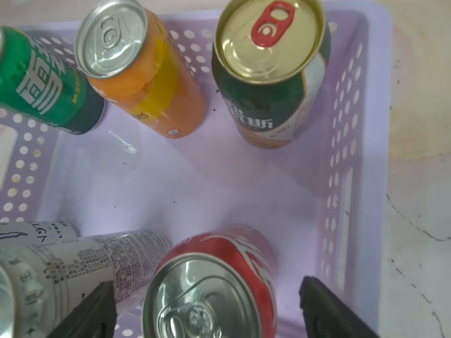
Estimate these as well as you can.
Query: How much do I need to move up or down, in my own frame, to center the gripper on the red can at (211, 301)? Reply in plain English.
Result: The up/down move of the end effector in its own frame that lines it up with the red can at (211, 301) is 0.5 cm down.
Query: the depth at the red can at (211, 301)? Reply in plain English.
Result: The camera sees the red can at (211, 301) at a depth of 9.7 cm.
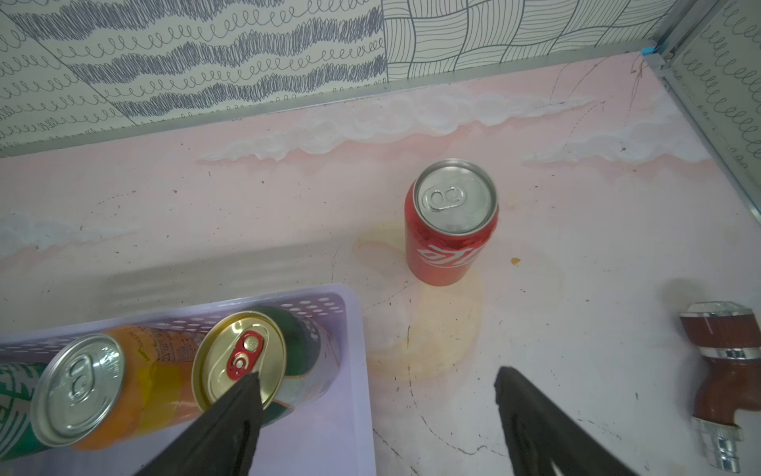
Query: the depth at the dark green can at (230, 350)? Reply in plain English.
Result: The camera sees the dark green can at (230, 350) at a depth of 15.3 cm.
